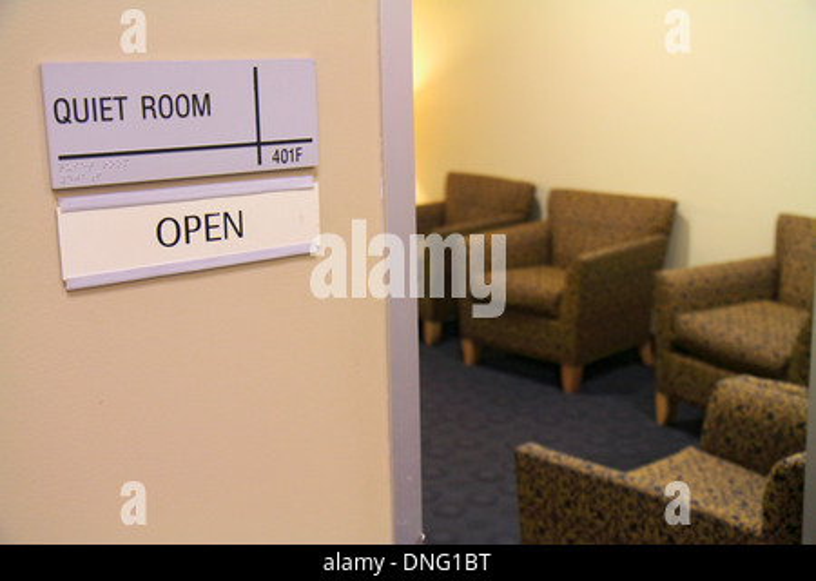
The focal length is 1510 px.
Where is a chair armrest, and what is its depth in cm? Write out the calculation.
Location: (570, 498)
Edge pixels: (515, 474), (637, 540)
Apparent size = sqrt((637 - 515)**2 + (540 - 474)**2) = 139 px
True size ~ 40.3 cm
Distance from the camera = focal length * true size / apparent size = 1510 * 40.3 / 139 = 437.8 cm
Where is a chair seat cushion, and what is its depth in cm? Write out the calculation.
Location: (708, 485)
Edge pixels: (626, 472), (760, 503)
Apparent size = sqrt((760 - 626)**2 + (503 - 472)**2) = 138 px
True size ~ 42.1 cm
Distance from the camera = focal length * true size / apparent size = 1510 * 42.1 / 138 = 460.7 cm
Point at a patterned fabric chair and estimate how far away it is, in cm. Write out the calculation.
Location: (711, 474)
Edge pixels: (523, 518), (802, 452)
Apparent size = sqrt((802 - 523)**2 + (518 - 452)**2) = 287 px
True size ~ 84.5 cm
Distance from the camera = focal length * true size / apparent size = 1510 * 84.5 / 287 = 444.6 cm
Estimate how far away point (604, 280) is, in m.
6.871
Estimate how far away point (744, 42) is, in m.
6.714
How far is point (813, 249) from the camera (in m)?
6.386
